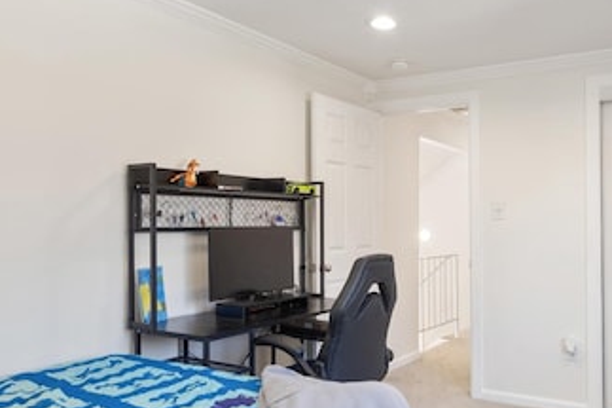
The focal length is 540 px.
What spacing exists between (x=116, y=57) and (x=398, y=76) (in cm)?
207

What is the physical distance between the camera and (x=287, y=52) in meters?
3.55

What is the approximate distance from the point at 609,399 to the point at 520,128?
1.91 meters

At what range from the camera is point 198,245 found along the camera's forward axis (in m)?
3.09

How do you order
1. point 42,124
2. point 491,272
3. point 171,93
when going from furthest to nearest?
point 491,272, point 171,93, point 42,124

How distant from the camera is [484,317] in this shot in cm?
360

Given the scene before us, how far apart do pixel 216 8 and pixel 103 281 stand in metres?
1.46

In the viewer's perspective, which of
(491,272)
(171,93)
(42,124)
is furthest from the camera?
(491,272)

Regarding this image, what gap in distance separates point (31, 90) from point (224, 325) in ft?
4.08

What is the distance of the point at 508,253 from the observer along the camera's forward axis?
3536mm

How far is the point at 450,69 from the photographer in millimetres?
3781

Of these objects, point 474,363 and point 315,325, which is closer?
point 315,325

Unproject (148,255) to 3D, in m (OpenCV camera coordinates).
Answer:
(-0.72, 0.25, 2.85)

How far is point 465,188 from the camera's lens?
6.53m

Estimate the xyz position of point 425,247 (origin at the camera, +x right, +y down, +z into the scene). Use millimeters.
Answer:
(1393, 503, 6077)

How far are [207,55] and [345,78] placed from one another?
49.8 inches

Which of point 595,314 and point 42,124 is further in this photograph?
point 595,314

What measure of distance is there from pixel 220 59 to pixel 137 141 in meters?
0.71

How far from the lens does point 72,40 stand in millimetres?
2592

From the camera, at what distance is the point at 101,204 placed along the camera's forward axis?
267cm

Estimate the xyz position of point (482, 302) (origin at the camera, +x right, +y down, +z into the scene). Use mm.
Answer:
(1245, 694, 3626)

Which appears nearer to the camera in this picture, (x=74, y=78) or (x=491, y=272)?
(x=74, y=78)

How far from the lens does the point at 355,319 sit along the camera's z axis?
2.36 meters
